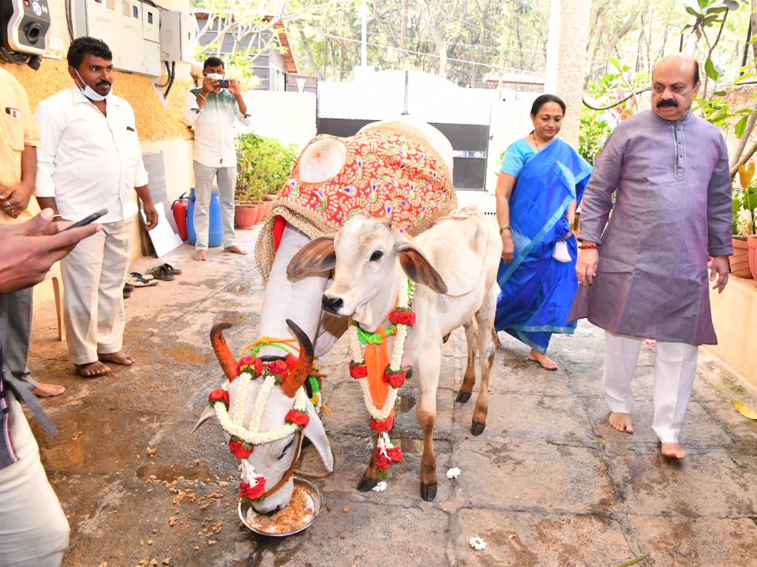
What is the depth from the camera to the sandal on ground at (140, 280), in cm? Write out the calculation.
Opposite edges: (128, 276), (158, 283)
Real size parallel to the image plane ≈ 30.1 cm
Size in pixels = sqrt((158 - 128)^2 + (283 - 276)^2) = 31 px
Focal length ≈ 620 px
Distance = focal length * real size / size in pixels = 620 * 30.1 / 31 = 602.0 cm
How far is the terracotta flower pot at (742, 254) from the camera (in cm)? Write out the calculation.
Opposite edges: (736, 235), (742, 278)
Real size parallel to the image plane ≈ 31.8 cm
Size in pixels = sqrt((742 - 736)^2 + (278 - 235)^2) = 43 px
Distance = focal length * real size / size in pixels = 620 * 31.8 / 43 = 458.5 cm
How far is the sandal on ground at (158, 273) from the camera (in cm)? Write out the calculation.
Opposite edges: (147, 274), (172, 267)
Real size parallel to the image plane ≈ 26.8 cm
Size in pixels = sqrt((172 - 147)^2 + (274 - 267)^2) = 26 px
Distance = focal length * real size / size in pixels = 620 * 26.8 / 26 = 639.1 cm
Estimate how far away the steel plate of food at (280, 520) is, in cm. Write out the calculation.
Opposite edges: (243, 525), (320, 494)
Real size parallel to the image plane ≈ 35.0 cm
Size in pixels = sqrt((320 - 243)^2 + (525 - 494)^2) = 83 px
Distance = focal length * real size / size in pixels = 620 * 35.0 / 83 = 261.4 cm
